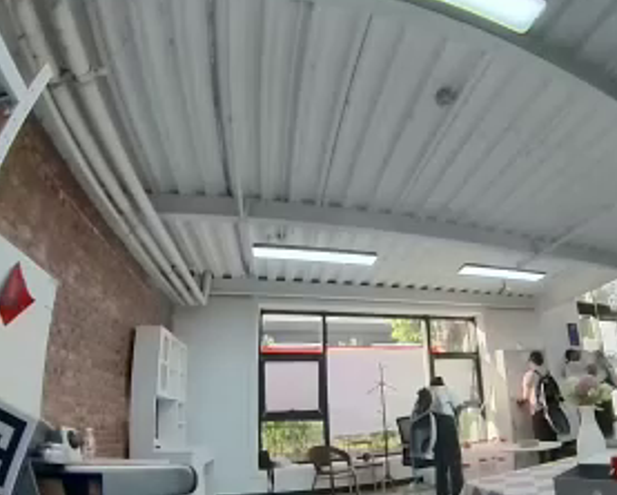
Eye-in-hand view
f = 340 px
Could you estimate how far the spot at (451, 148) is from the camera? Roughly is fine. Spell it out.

two hundred forty-five centimetres

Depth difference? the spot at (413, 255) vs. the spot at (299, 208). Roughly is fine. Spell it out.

eighty-three centimetres

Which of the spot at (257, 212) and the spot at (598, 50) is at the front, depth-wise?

the spot at (598, 50)

